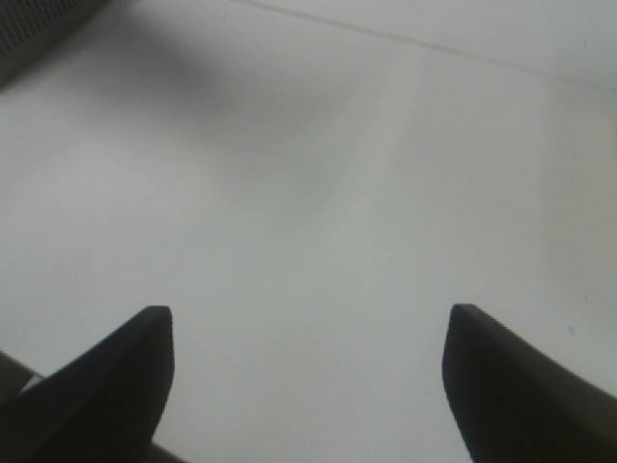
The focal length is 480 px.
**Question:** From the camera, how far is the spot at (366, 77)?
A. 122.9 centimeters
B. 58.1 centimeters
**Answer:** B. 58.1 centimeters

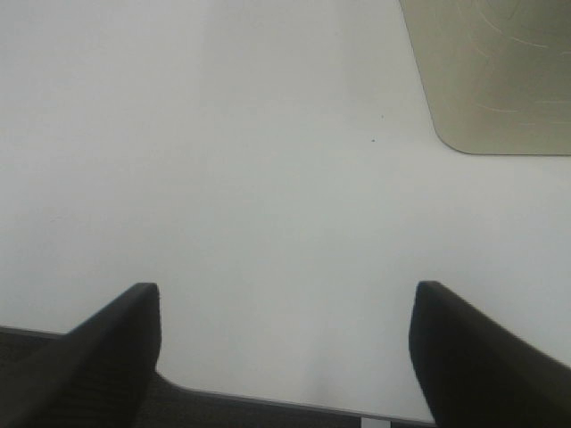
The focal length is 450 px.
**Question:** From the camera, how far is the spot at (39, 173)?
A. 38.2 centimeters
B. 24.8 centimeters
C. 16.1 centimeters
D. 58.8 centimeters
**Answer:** A. 38.2 centimeters

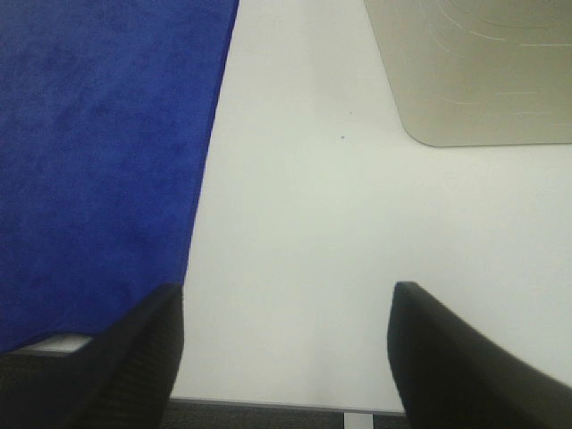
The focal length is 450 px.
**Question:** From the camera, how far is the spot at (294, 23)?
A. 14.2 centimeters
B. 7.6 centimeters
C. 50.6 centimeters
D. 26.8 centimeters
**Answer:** C. 50.6 centimeters

